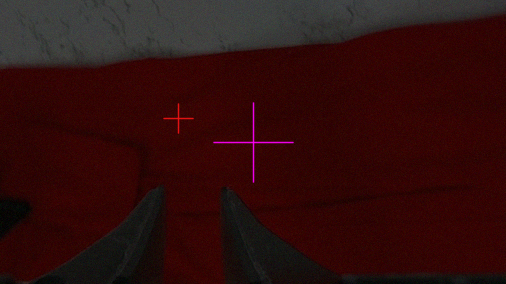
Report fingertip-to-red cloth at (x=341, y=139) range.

20.7 cm

